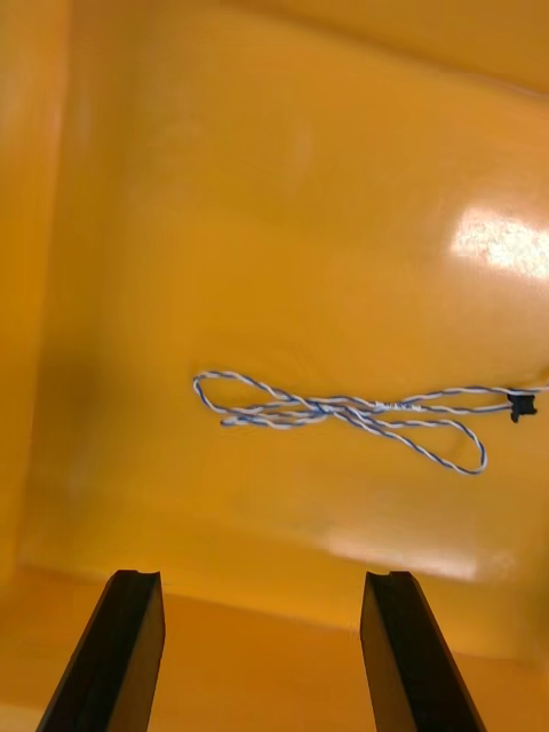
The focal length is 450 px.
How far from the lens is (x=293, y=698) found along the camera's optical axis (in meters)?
0.21

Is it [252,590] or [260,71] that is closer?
[260,71]

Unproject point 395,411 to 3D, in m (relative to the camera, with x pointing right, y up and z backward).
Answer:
(0.059, -0.021, -0.206)

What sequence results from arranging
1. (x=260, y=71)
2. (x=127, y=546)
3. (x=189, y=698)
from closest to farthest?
(x=260, y=71) → (x=189, y=698) → (x=127, y=546)

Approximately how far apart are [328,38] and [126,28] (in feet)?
0.24

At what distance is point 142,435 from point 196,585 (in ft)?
0.30

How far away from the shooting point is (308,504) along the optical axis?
8.75 inches

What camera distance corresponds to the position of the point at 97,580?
236mm

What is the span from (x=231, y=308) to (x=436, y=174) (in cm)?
9.7

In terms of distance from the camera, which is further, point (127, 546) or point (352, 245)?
point (127, 546)

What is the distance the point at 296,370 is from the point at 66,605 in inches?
6.40

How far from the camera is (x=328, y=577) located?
0.775ft

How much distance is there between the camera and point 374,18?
156mm

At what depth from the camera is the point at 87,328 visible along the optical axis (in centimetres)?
19.5

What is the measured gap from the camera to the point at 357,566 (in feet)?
0.77

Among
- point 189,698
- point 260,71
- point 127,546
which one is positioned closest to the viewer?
point 260,71

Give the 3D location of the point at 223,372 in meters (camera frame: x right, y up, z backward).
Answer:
(-0.017, -0.003, -0.191)

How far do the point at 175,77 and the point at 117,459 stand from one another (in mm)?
163

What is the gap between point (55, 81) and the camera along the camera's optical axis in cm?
16.5

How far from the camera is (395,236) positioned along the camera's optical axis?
183 millimetres

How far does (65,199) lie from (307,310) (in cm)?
10.7

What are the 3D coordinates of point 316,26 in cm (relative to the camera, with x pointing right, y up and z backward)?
(1.8, 12.2, -16.0)

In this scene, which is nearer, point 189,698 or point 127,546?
point 189,698
